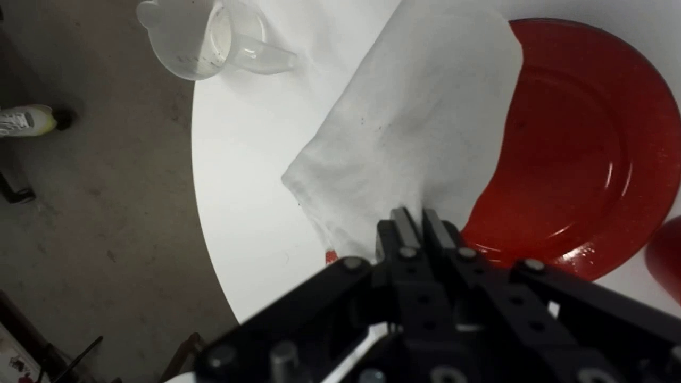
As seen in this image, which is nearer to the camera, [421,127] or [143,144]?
[421,127]

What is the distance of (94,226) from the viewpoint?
155.1cm

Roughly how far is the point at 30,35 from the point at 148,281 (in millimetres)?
968

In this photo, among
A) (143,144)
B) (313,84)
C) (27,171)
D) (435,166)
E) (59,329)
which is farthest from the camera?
(59,329)

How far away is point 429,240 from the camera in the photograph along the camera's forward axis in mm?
151

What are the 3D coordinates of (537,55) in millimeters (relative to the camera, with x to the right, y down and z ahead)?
(165, -116, 330)

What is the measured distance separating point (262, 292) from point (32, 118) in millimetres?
1222

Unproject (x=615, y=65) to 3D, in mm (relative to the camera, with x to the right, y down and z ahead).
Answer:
(221, -103, 316)

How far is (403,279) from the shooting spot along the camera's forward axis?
4.32 inches

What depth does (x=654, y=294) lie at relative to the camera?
1.276 feet

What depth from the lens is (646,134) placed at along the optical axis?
0.328 m

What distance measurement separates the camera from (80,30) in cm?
128.1

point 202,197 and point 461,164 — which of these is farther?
point 202,197

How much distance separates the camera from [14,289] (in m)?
1.803

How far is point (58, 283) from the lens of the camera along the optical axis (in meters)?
1.712

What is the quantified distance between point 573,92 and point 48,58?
1618 millimetres

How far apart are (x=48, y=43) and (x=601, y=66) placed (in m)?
1.620

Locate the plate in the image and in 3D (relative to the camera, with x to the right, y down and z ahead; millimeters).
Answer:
[575,138], at (210, -50, 353)
